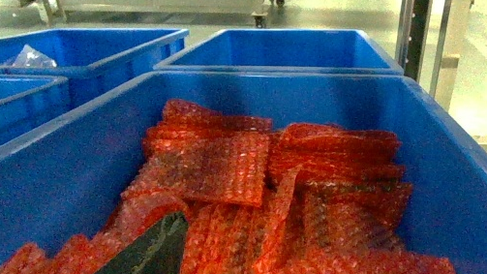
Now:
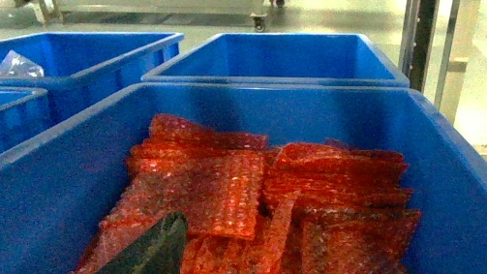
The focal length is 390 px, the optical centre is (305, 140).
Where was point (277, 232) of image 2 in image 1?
[282, 199]
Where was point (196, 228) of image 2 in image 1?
[208, 196]
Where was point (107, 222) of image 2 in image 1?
[129, 192]
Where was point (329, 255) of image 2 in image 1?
[329, 222]
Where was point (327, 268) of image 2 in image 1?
[327, 232]
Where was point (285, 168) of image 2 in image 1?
[288, 147]
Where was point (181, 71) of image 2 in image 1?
[190, 61]
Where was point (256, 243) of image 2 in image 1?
[262, 211]
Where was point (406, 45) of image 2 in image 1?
[401, 39]
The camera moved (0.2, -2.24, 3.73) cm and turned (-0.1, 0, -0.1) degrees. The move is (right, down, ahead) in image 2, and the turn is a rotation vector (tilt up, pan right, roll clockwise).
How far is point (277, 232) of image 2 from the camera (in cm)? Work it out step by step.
Same point in image 1: (282, 199)
Lens distortion: small
Corrected for the turn = (282, 199) rotated by (0.1, 0, 0.1) degrees = (282, 198)
Parallax in y = 198 - 232 = -34 px
Pixels from centre = 198 - 140 = 58 px
Depth = (focal length * move down - pixels from centre * move ahead) / parallax = (390 * (-2.24) - 58 * 3.73) / (-34) = (-873.6 - 216.34) / (-34) = -1089.94 / (-34) = 32.1 cm
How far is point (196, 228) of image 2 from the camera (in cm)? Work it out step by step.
Same point in image 1: (208, 196)
Lens distortion: small
Corrected for the turn = (208, 196) rotated by (0.1, 0, 0.1) degrees = (208, 195)
Parallax in y = 195 - 228 = -33 px
Pixels from centre = 195 - 140 = 55 px
Depth = (focal length * move down - pixels from centre * move ahead) / parallax = (390 * (-2.24) - 55 * 3.73) / (-33) = (-873.6 - 205.15) / (-33) = -1078.75 / (-33) = 32.7 cm
